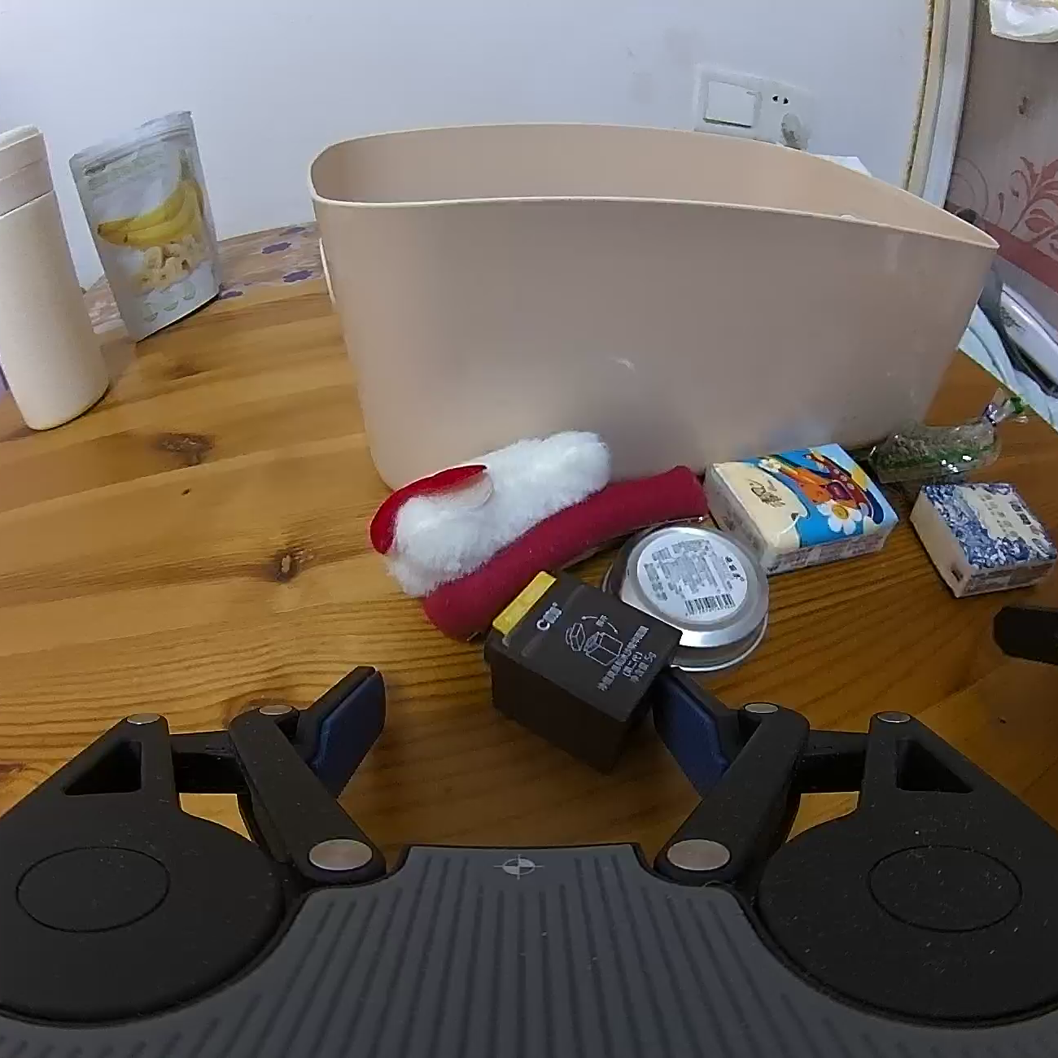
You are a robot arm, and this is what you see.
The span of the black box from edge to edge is 4 cm.
